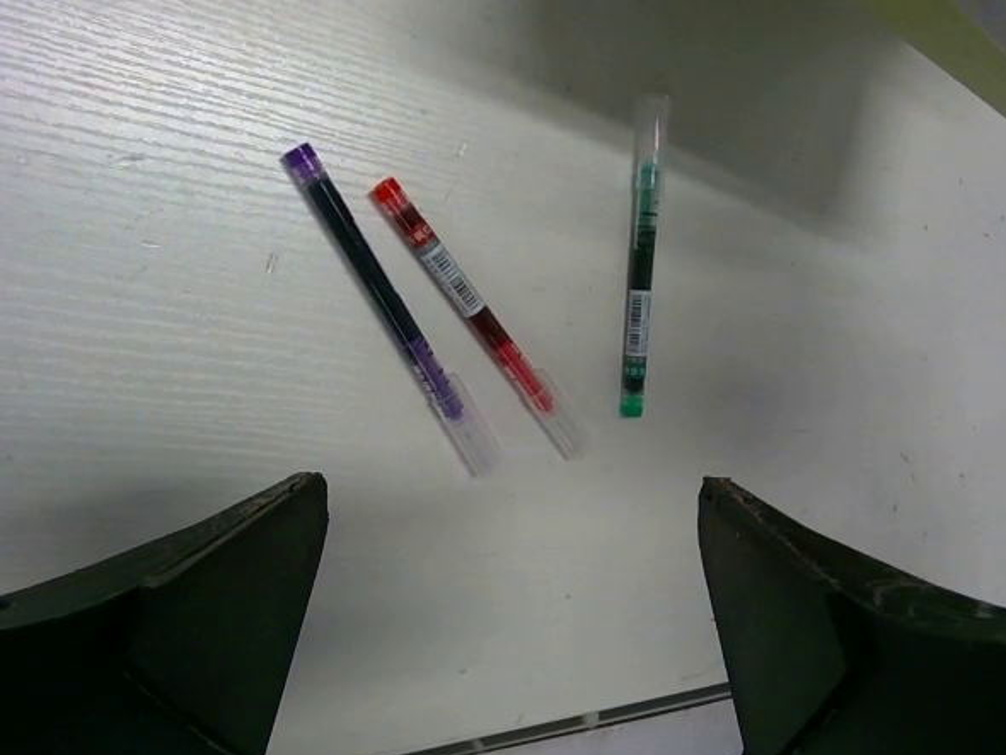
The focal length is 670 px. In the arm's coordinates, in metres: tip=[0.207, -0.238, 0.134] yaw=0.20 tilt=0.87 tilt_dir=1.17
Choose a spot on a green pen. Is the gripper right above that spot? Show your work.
Green pen: pixel (653, 109)
Going straight down, the gripper lands at: (340, 407)
Gap right in the picture ≈ 0.142 m
Gap up in the picture ≈ 0.119 m
Picture right, in the arm's axes = (cos(yaw), sin(yaw)) = (cos(0.20), sin(0.20)) = (0.980, 0.199)
Picture up, in the arm's axes = (-sin(yaw), cos(yaw)) = (-0.199, 0.980)
Move = gap right × picture right + gap up × picture up = 0.142 × (0.980, 0.199) + 0.119 × (-0.199, 0.980) = (0.115, 0.145) m
Target = tip + move = (0.207, -0.238) + (0.115, 0.145) = (0.322, -0.093) m
Length of the move = √(0.115² + 0.145²) = 0.185 m
Lined up (within 0.02 m)? 0.185 ≥ 0.02, so no
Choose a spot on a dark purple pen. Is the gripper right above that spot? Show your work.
Dark purple pen: pixel (464, 425)
Going straight down, the gripper lands at: (340, 407)
Gap right in the picture ≈ 0.051 m
Gap up in the picture ≈ -0.012 m
Picture right, in the arm's axes = (cos(yaw), sin(yaw)) = (cos(0.20), sin(0.20)) = (0.980, 0.199)
Picture up, in the arm's axes = (-sin(yaw), cos(yaw)) = (-0.199, 0.980)
Move = gap right × picture right + gap up × picture up = 0.051 × (0.980, 0.199) + (-0.012) × (-0.199, 0.980) = (0.052, -0.002) m
Target = tip + move = (0.207, -0.238) + (0.052, -0.002) = (0.259, -0.240) m
Length of the move = √(0.052² + (-0.002)²) = 0.052 m
Lined up (within 0.02 m)? 0.052 ≥ 0.02, so no
